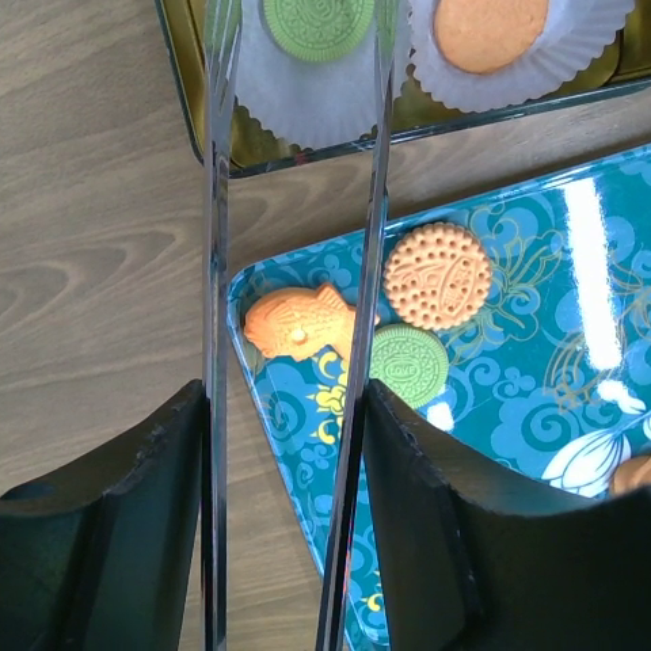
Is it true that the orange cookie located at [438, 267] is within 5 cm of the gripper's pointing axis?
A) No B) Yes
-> A) No
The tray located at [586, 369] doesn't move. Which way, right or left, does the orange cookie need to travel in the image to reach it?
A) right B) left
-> A) right
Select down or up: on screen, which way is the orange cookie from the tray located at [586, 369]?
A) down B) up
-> B) up
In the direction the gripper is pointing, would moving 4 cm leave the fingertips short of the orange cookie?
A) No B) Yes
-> B) Yes
